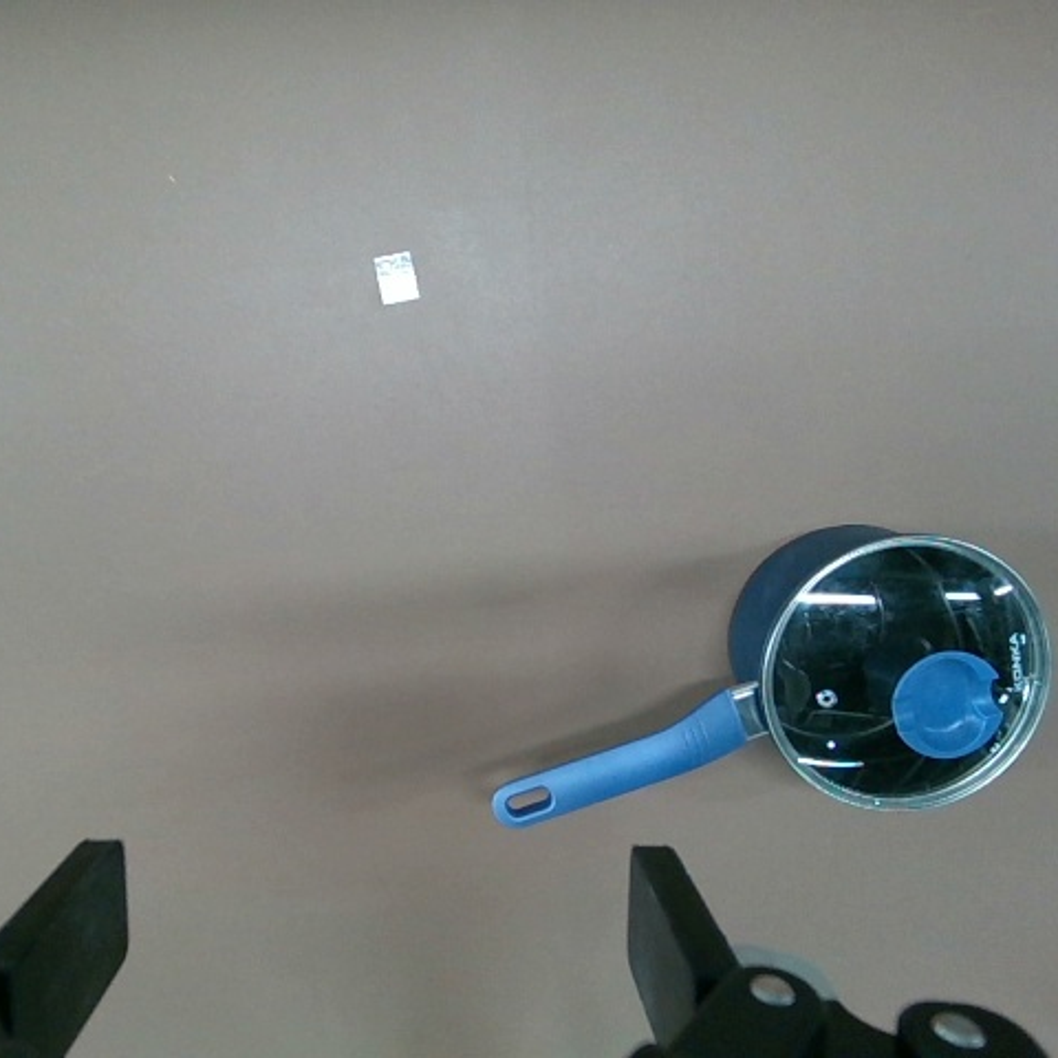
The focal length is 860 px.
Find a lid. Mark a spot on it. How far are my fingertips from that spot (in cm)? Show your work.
Where the fingertips would meet: pixel (380, 861), depth ≈ 16.4 cm
Lid: pixel (904, 673), depth ≈ 48.5 cm
Forward = object depth - fingertip depth = 48.5 - 16.4 = 32.1 cm
Right of the fingertips ≈ 27.9 cm
Down from the fingertips ≈ 1.5 cm
Total distance = sqrt(forward^2 + right^2 + down^2) = sqrt(32.1^2 + 27.9^2 + 1.5^2) = 42.6 cm
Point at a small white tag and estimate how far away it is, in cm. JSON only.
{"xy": [395, 274], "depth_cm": 55.8}
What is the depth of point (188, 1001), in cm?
64.3
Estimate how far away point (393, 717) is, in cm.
60.4
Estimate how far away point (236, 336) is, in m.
0.57
